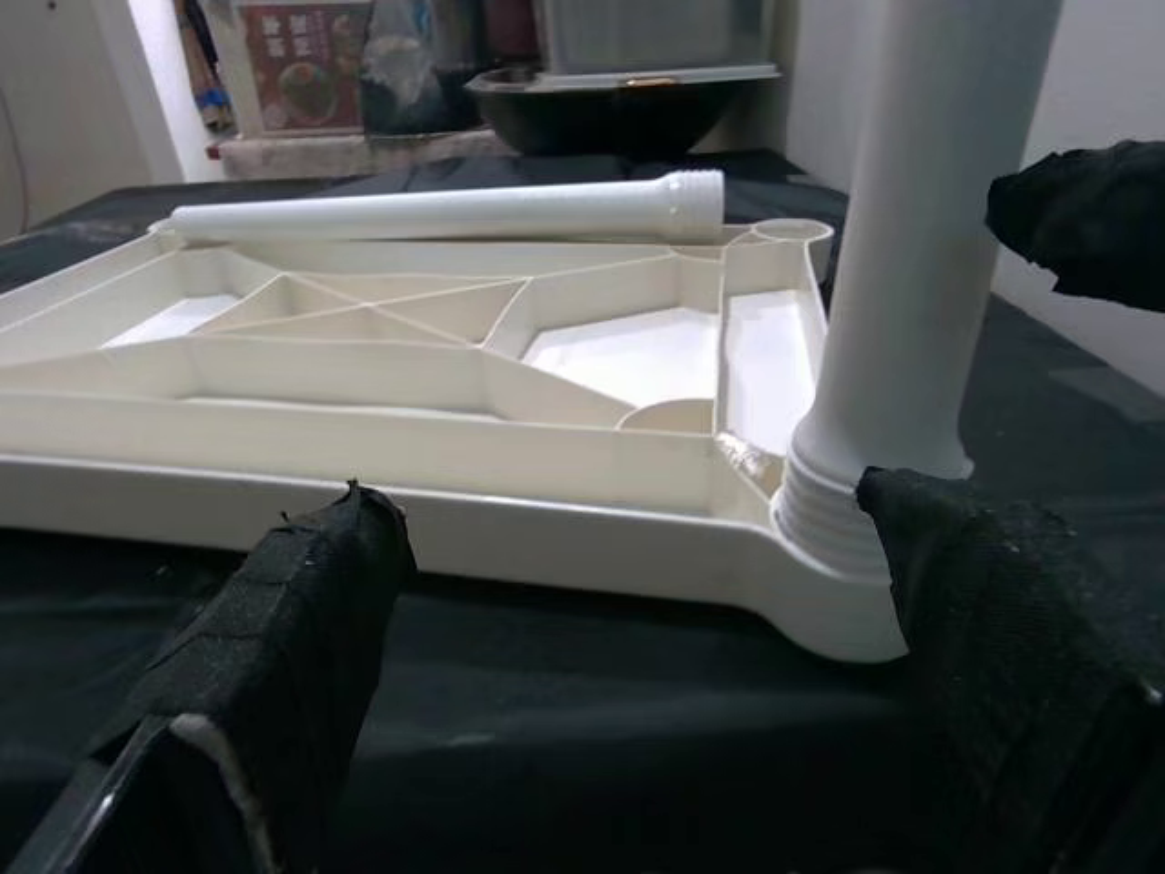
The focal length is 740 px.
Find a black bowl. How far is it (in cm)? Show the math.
Location: (532, 113)
Endpoints: (480, 108), (716, 121)
Size in the image = sqrt((716 - 480)^2 + (121 - 108)^2) = 236 px
Physical size: about 29.8 cm
Distance = focal length * physical size / size in the image = 740 * 29.8 / 236 = 93.4 cm
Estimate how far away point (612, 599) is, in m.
0.243
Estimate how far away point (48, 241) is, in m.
0.665
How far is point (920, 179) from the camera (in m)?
0.159
